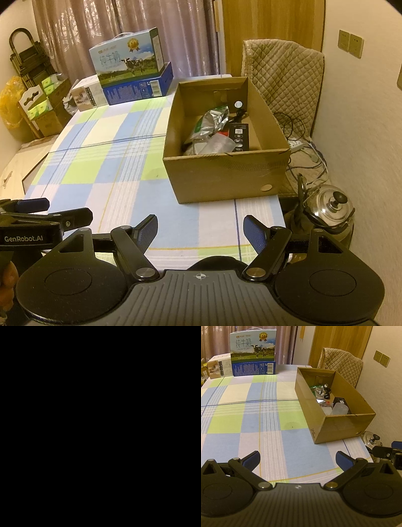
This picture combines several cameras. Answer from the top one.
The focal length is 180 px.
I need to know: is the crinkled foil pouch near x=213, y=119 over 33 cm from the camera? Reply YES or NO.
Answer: YES.
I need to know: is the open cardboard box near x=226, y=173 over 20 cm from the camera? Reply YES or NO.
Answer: YES.
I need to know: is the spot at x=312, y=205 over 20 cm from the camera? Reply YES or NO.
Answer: YES.
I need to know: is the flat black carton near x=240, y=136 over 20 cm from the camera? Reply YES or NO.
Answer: YES.
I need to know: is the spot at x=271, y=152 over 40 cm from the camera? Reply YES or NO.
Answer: NO.
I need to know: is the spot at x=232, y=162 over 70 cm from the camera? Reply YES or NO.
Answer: NO.
